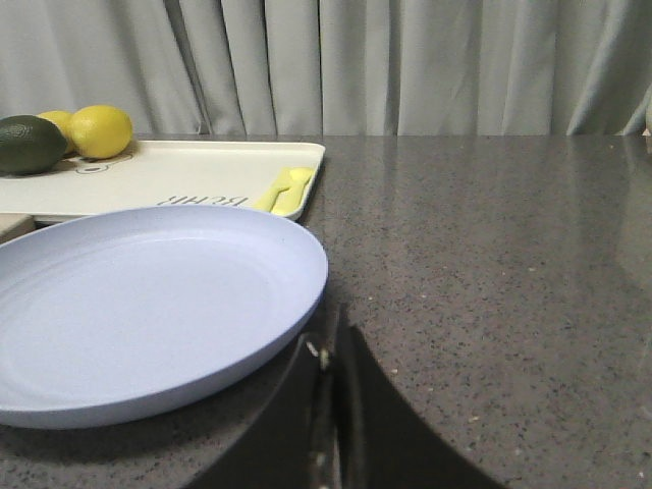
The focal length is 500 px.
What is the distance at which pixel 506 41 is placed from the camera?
66.5cm

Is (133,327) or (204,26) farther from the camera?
(204,26)

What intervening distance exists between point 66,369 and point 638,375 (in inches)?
11.37

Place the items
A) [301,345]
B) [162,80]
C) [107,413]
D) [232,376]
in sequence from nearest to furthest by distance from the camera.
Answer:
1. [301,345]
2. [107,413]
3. [232,376]
4. [162,80]

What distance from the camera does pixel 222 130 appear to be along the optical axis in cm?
77.3

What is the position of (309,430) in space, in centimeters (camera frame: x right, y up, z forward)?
(-0.2, -2.9, 7.4)

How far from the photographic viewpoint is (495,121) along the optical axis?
715 mm

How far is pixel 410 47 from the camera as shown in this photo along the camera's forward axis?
679 mm

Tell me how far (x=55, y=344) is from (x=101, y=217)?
4.97 inches

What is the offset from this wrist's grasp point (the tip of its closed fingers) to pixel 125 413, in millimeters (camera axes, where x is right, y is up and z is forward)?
(-81, -40, 85)

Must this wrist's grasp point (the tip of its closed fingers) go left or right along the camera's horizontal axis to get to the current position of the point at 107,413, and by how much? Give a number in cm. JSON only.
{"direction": "left", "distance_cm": 8.7}

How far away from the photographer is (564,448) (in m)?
0.211

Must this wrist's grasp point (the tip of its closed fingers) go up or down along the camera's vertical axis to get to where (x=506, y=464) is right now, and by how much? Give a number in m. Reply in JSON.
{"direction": "down", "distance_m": 0.062}

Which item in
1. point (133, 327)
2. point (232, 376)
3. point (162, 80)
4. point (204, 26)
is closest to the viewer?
point (232, 376)

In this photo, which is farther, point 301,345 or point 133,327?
point 133,327

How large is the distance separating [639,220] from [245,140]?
0.513 metres

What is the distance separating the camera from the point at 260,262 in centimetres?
35.5

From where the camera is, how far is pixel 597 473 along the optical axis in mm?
200

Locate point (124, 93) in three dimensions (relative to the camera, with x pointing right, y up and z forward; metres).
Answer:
(-0.300, 0.211, 0.765)

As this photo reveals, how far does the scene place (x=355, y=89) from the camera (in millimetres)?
729

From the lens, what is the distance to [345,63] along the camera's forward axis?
0.708 metres

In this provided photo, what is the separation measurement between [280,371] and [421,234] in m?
0.199

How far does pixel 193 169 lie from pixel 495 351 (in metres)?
0.427

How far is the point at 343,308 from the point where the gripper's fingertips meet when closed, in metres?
0.197

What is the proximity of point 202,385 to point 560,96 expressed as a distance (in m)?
0.664

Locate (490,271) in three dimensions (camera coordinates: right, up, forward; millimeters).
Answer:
(118, -27, 353)

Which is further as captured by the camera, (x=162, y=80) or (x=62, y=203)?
(x=162, y=80)
